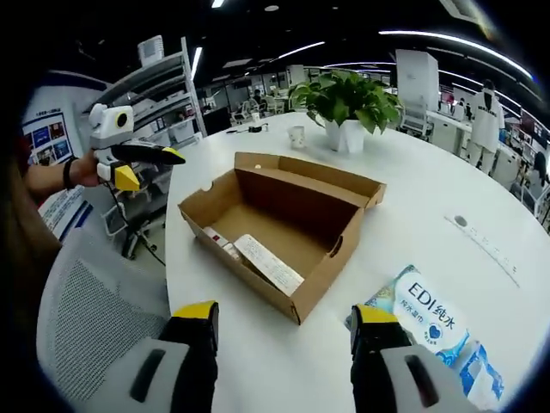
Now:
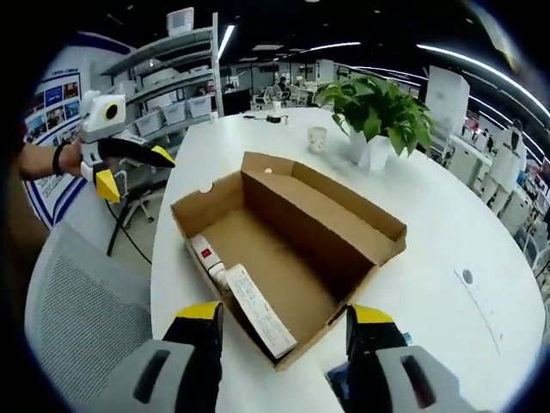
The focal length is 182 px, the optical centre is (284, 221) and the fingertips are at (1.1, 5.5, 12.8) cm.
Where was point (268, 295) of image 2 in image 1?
[275, 251]
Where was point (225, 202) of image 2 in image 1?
[225, 199]
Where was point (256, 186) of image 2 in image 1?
[250, 177]
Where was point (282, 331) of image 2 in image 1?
[291, 274]
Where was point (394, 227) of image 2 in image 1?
[374, 186]
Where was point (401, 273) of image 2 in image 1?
[392, 224]
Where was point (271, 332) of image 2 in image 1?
[281, 277]
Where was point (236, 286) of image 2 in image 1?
[246, 249]
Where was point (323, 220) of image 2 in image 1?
[312, 187]
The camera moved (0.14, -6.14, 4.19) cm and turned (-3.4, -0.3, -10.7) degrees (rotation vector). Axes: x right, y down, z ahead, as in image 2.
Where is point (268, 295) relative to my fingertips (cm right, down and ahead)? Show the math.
Match in image 1: (275, 251)
Lens distortion: too large to triangulate
Estimated depth ~ 24.8 cm
Right of the camera ~ -2.3 cm
Down from the camera ~ 10.6 cm
From the fingertips = (right, down, depth) - fingertips = (-2.3, 10.6, 24.8) - (1.1, 5.5, 12.8) = (-3.4, 5.1, 12.0) cm
Between the fingers? no
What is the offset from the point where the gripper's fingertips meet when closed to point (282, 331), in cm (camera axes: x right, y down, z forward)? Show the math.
Match in image 1: (291, 274)
Lens distortion: too large to triangulate
Estimated depth ~ 15.9 cm
Right of the camera ~ -0.2 cm
Down from the camera ~ 11.0 cm
From the fingertips = (right, down, depth) - fingertips = (-0.2, 11.0, 15.9) - (1.1, 5.5, 12.8) = (-1.3, 5.5, 3.1) cm
Between the fingers? no
